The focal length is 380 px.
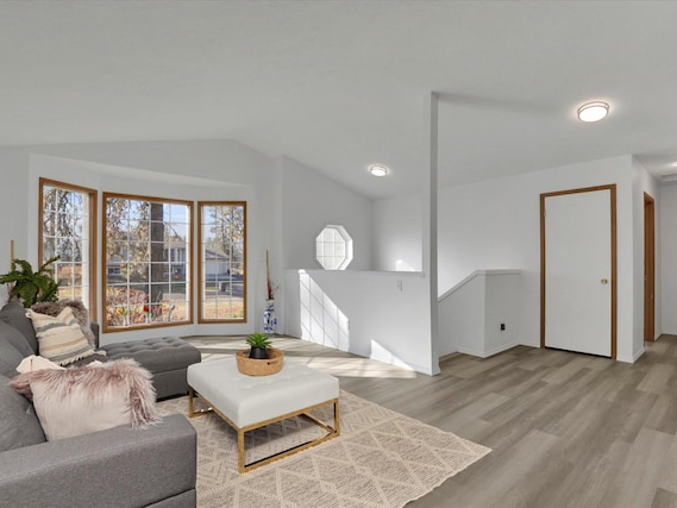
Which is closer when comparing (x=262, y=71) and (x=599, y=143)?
(x=262, y=71)

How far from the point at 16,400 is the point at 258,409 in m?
1.09

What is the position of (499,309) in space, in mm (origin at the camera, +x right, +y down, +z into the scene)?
(1989, 692, 4583)

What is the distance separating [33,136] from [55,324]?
1.99 m

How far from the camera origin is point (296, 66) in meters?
3.01

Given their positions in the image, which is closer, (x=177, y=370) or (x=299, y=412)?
(x=299, y=412)

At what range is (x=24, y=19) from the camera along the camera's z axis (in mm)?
1873

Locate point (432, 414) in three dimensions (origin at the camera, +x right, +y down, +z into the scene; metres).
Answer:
(0.71, 1.20, 2.79)

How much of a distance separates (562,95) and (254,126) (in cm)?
332

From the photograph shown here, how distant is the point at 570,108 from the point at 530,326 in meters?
2.76

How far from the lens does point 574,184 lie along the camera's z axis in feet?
14.9

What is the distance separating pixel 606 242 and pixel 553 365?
5.20 ft

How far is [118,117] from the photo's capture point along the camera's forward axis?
11.6 feet

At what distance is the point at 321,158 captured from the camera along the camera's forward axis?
5521 mm

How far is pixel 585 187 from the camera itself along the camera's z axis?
4.43m

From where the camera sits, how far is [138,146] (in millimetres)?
4616

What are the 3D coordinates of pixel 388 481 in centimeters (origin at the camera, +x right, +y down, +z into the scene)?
(27, 120, 198)

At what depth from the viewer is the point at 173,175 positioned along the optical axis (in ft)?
16.2

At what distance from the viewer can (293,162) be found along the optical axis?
5.73 m

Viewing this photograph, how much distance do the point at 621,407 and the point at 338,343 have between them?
9.60ft

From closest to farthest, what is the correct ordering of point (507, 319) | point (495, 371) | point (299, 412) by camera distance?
point (299, 412) < point (495, 371) < point (507, 319)

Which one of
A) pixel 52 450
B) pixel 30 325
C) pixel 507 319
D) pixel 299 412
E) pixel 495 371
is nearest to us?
pixel 52 450

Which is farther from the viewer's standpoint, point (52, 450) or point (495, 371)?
point (495, 371)
